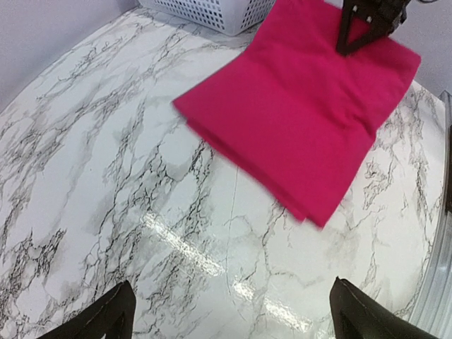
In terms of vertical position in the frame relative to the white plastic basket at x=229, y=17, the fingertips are further down.
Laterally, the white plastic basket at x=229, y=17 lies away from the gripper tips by 0.3 centimeters to the left.
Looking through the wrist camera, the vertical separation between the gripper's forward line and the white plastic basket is 17.8 centimeters up.
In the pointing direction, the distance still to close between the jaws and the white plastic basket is 33.1 centimeters.
